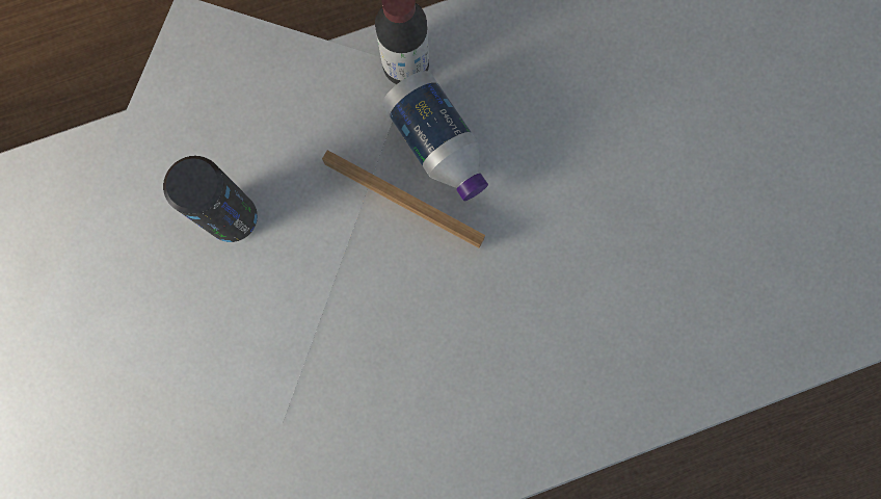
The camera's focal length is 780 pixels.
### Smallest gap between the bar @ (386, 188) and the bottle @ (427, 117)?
0.8 inches

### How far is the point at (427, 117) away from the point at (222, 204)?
8.5 inches

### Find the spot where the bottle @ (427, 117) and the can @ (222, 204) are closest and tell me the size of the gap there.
6.5 inches

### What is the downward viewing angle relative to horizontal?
79°

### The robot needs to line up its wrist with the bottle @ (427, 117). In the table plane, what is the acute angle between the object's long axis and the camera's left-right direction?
57°

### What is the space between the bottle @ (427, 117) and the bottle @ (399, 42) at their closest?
0.5 inches

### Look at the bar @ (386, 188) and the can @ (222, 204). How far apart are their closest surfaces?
3.3 inches

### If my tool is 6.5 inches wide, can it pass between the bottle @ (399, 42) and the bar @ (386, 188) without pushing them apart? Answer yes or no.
no

